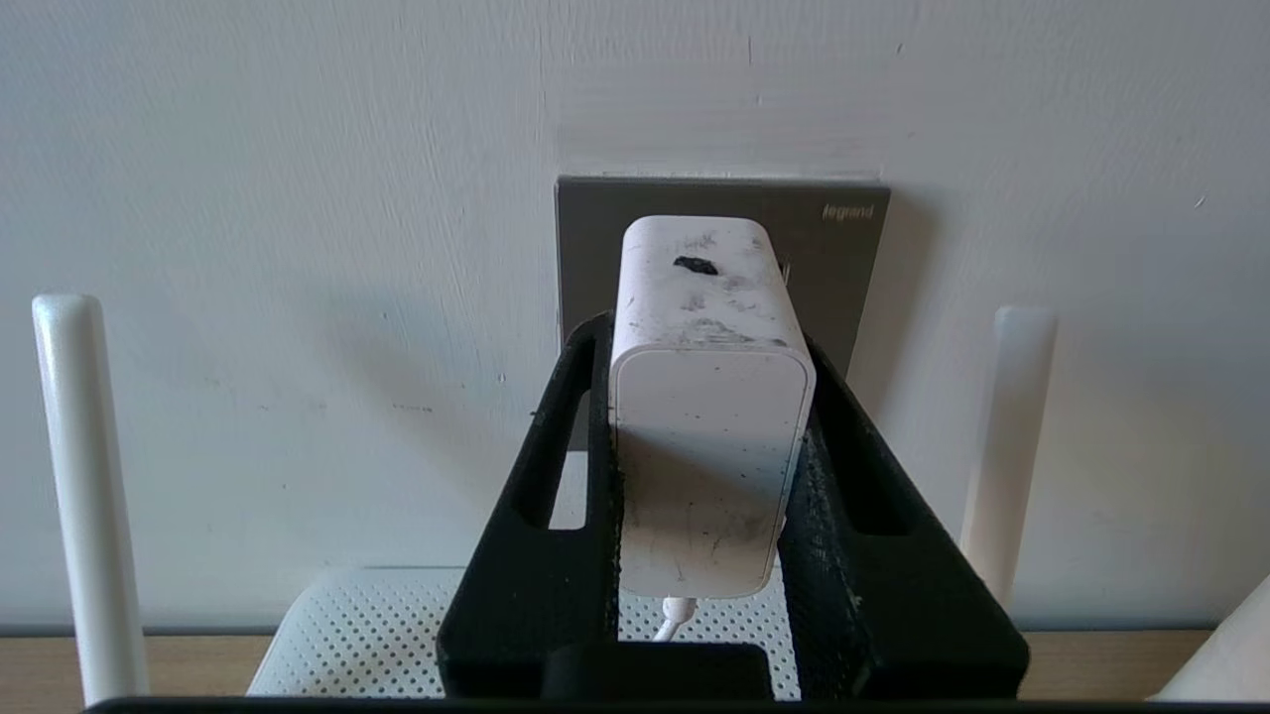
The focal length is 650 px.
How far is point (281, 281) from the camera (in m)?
0.19
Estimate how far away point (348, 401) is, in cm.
21.1
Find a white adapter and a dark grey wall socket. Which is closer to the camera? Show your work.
White adapter: pixel (711, 370), depth ≈ 9.2 cm
Dark grey wall socket: pixel (822, 216), depth ≈ 17.3 cm
Compare the depths: 9.2 < 17.3
Closer to the camera: white adapter
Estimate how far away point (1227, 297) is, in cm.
20.4
